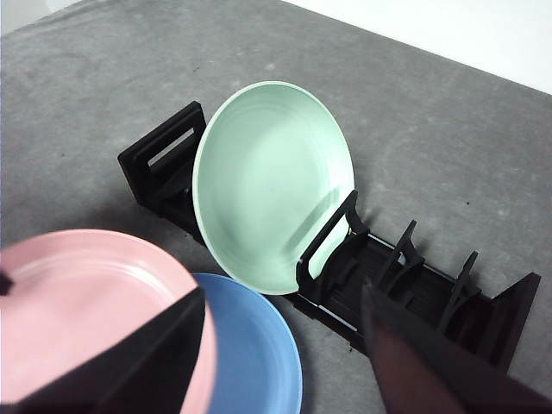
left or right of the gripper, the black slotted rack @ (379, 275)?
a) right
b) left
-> a)
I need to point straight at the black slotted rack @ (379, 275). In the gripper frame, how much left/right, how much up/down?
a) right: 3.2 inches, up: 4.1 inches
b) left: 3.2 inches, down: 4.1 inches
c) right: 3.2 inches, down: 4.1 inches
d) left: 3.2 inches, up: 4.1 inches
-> c)
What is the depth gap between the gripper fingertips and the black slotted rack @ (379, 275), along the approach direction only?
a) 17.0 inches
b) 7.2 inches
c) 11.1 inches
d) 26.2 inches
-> b)
